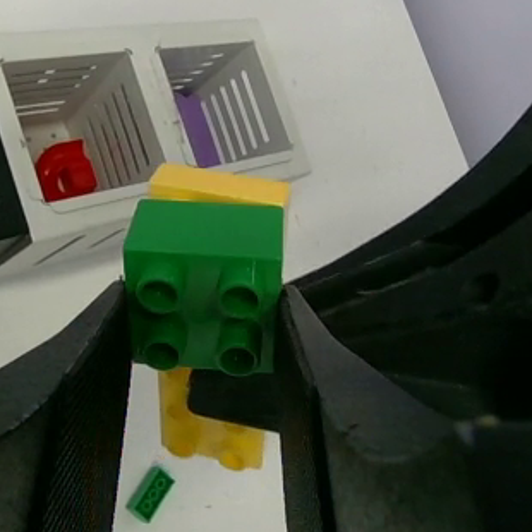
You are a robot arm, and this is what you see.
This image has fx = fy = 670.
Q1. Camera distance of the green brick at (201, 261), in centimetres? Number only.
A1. 13.2

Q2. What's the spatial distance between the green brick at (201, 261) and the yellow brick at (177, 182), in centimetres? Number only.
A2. 2.8

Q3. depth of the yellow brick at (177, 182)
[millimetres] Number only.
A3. 153

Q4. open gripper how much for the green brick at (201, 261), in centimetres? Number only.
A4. 3.1

